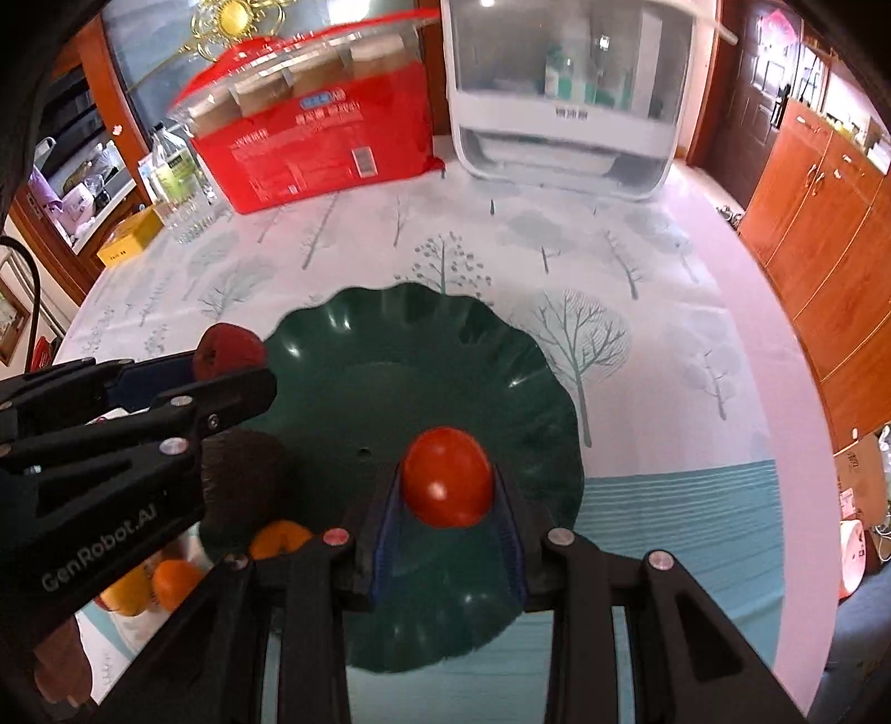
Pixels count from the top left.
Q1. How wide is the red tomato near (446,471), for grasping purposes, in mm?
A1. Looks like 30 mm.

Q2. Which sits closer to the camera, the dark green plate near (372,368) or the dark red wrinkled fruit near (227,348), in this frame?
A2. The dark red wrinkled fruit is closer.

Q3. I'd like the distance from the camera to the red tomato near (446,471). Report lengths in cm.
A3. 10.6 cm from the camera.

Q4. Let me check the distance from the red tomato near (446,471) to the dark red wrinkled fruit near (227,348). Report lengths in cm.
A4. Straight line: 9.4 cm.

